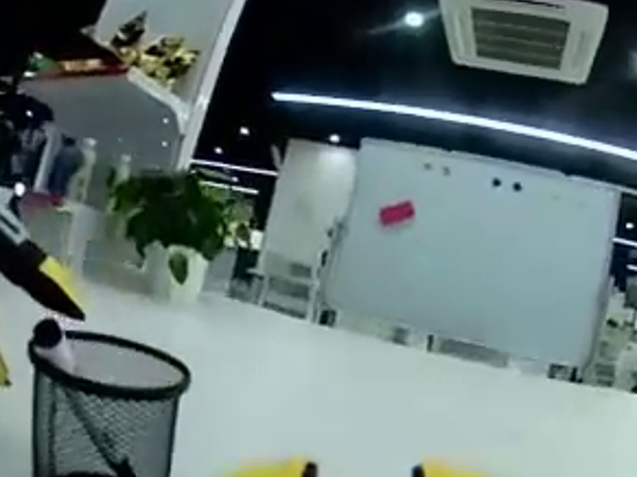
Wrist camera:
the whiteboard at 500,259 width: 23.4 in
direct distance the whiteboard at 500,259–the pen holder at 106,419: 53.7 in
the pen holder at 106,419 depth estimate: 6.4 in
